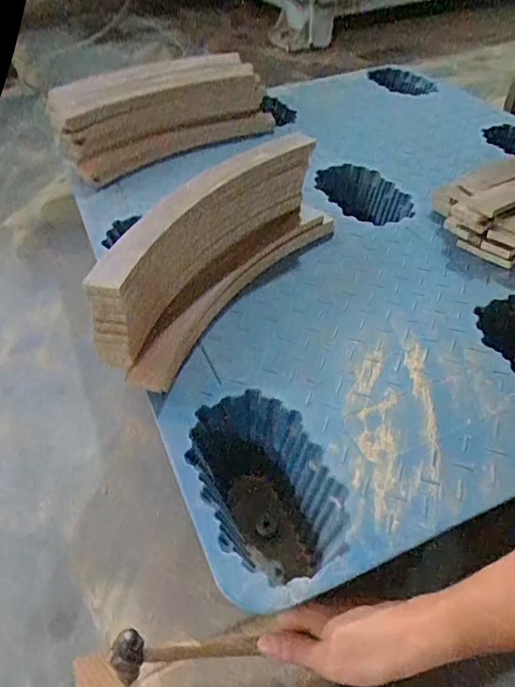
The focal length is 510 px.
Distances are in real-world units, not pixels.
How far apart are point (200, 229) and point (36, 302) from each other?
1.462 feet

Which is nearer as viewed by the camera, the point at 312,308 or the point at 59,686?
the point at 59,686

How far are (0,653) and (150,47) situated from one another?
77.57 inches

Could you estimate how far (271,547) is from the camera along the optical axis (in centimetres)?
62.1

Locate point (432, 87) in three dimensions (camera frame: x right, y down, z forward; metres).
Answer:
(0.434, -0.635, 1.263)

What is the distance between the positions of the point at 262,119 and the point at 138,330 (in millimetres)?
760

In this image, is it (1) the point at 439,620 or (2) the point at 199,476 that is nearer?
(1) the point at 439,620

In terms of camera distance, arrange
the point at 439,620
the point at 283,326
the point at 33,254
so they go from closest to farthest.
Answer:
the point at 439,620, the point at 283,326, the point at 33,254

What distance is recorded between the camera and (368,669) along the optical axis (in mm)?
444

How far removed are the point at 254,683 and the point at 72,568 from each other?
0.840ft

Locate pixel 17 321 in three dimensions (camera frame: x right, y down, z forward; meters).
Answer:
(-0.442, -0.041, 0.938)

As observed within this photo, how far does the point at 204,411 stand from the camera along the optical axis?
0.62 metres

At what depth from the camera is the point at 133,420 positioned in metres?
0.79

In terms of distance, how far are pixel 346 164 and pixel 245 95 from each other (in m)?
0.29

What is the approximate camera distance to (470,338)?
687 millimetres

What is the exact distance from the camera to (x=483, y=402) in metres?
0.61

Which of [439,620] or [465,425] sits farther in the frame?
[465,425]

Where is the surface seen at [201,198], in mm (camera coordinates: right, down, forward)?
(-75, -195, 683)

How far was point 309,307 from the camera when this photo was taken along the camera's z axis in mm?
738

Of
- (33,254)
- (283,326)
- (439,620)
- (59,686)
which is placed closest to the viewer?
(439,620)

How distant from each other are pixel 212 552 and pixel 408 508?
0.20m

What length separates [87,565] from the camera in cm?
63.1

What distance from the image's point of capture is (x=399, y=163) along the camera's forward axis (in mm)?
1073
